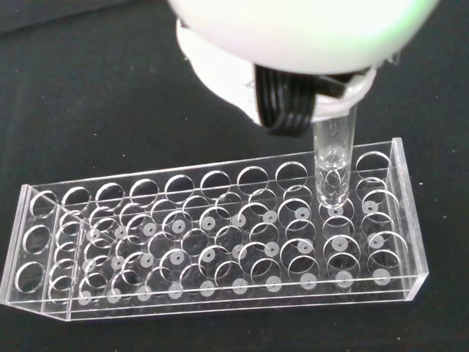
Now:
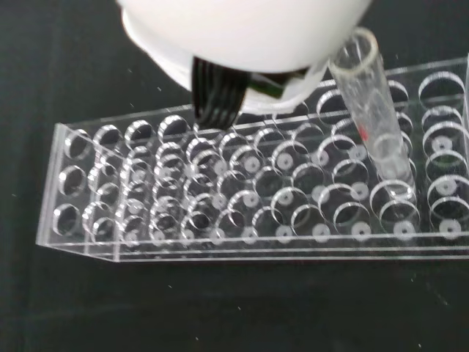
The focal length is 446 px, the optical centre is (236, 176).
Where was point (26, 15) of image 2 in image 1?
out of view
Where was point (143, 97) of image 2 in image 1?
[106, 159]
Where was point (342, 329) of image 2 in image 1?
out of view
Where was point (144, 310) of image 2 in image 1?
out of view
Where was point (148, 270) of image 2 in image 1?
[96, 332]
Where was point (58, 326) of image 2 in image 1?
out of view
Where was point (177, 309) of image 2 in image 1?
out of view
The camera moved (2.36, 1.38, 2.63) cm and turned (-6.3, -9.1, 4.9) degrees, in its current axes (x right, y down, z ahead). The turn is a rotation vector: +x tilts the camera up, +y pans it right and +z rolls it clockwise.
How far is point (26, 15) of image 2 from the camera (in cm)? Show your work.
Same point in image 1: out of view, so can't triangulate
Estimated depth ≈ 46.8 cm
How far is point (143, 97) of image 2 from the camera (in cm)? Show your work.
Same point in image 1: (106, 159)
Lens distortion: small
Without the rotation = (106, 159) rotated by (6.3, 9.1, -4.9) degrees = (176, 119)
Shift in x = 176 - 143 = 33 px
Pixels from centre = 176 - 236 = -60 px
Depth = (focal length × move right - pixels from centre × move ahead) / shift = (446 × 2.36 - (-60) × 2.63) / 33 = (1052.56 - (-157.8)) / 33 = 1210.36 / 33 = 36.7 cm
